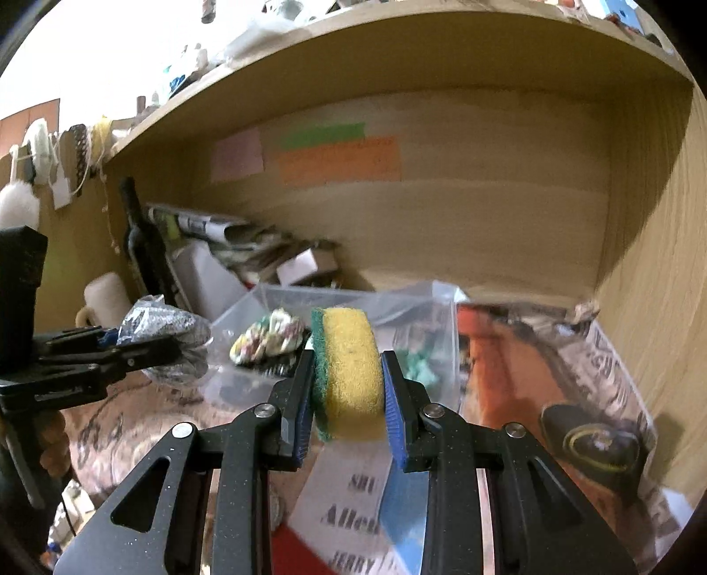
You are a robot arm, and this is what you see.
Prompt: The floral scrunchie @ 270,341 — depth, in cm? Roughly is fine.
Response: 26 centimeters

Prompt: Can you measure the floral scrunchie @ 270,341 to the wooden back wall @ 442,221, in cm? Roughly is fine.
Response: 28 centimeters

Prompt: Which has the larger distance to the camera, the green cloth @ 420,367 or the bagged fabric @ 164,327?
Response: the green cloth

